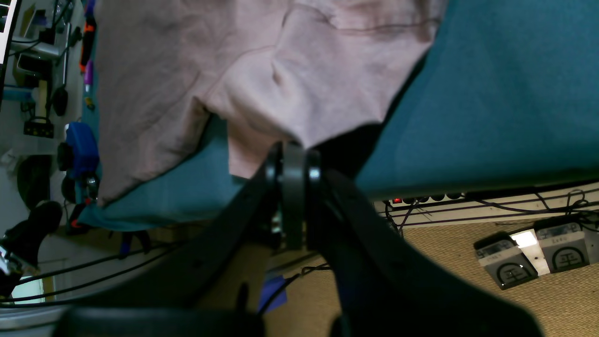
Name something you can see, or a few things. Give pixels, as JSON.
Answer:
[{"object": "sleeve", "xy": [309, 79]}]

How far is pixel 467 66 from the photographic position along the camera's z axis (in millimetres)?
128

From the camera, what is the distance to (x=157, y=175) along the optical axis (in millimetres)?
345

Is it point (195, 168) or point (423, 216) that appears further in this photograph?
point (423, 216)

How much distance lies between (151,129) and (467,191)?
365 mm

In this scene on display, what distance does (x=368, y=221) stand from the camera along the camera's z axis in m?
0.071

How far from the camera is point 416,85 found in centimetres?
14.3

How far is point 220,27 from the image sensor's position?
252 mm

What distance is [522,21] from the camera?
4.50 inches

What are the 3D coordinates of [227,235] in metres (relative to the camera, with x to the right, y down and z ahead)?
(-0.019, 0.017, 0.067)

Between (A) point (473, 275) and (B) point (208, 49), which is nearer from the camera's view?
(B) point (208, 49)

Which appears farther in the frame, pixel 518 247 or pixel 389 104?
pixel 518 247

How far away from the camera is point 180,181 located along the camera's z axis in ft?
1.015

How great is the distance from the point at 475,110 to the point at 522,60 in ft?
0.089

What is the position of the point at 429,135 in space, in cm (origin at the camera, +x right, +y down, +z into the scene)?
(7.0, -1.8, 13.9)

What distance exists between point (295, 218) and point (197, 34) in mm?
272

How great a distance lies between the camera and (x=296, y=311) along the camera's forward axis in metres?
1.162

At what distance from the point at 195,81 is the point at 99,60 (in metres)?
0.392
